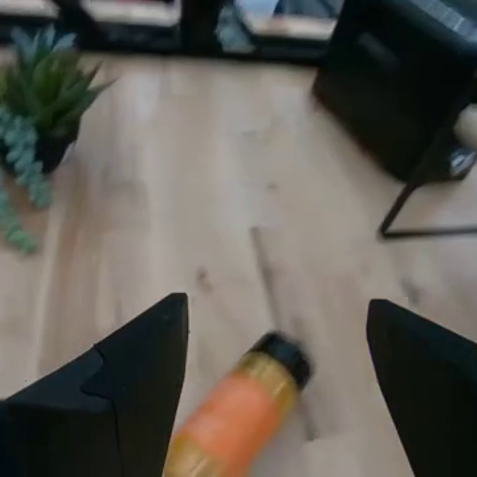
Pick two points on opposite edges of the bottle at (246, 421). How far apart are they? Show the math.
True size ≈ 4.4 cm
Edge pixels: (209, 395), (271, 439)
Apparent size = sqrt((271 - 209)^2 + (439 - 395)^2) = 76 px
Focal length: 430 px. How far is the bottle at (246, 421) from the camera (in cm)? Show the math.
Depth = focal length * true size / apparent size = 430 * 4.4 / 76 = 24.9 cm
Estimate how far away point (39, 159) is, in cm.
37.6
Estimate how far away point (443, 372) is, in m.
0.07
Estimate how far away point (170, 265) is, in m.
0.37
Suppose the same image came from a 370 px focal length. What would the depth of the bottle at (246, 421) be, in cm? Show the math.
Depth = focal length * true size / apparent size = 370 * 4.4 / 76 = 21.4 cm
